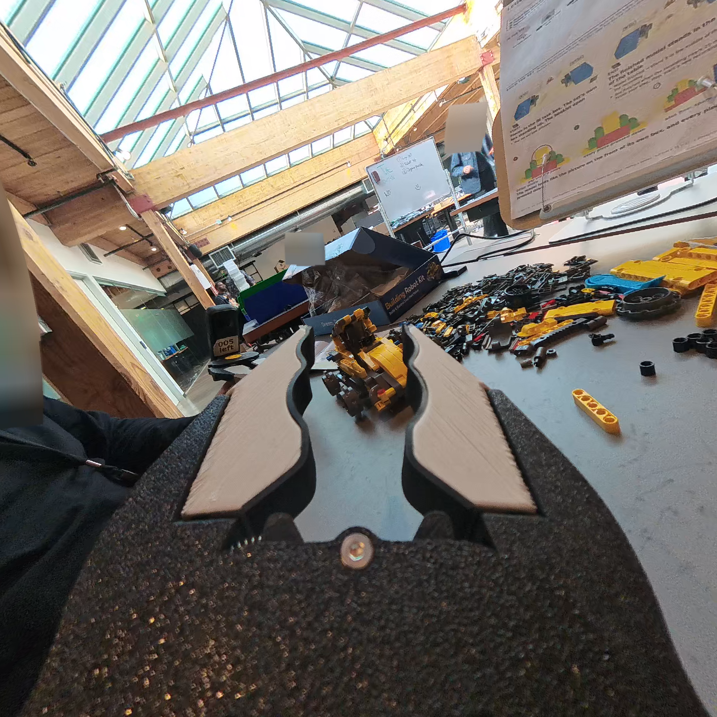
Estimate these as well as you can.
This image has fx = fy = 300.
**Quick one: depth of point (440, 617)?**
~4.4 centimetres.

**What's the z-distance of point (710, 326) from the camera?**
~21.4 centimetres.

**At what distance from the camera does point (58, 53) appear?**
~357.8 centimetres.

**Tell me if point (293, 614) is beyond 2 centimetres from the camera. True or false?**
True.

